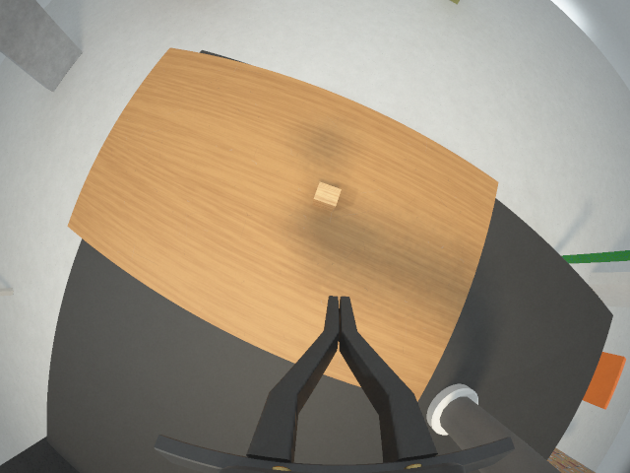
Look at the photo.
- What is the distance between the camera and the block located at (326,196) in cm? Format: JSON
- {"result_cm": 31.9}
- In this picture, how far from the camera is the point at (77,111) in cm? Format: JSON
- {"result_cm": 102.3}
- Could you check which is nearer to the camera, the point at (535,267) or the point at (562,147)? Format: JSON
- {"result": "point at (535,267)"}
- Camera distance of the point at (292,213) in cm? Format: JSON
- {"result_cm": 35.1}
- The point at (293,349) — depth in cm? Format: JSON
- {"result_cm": 33.3}
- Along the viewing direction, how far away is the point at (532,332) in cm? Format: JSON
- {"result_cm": 35.4}
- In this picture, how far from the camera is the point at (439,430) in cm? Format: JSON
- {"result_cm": 30.9}
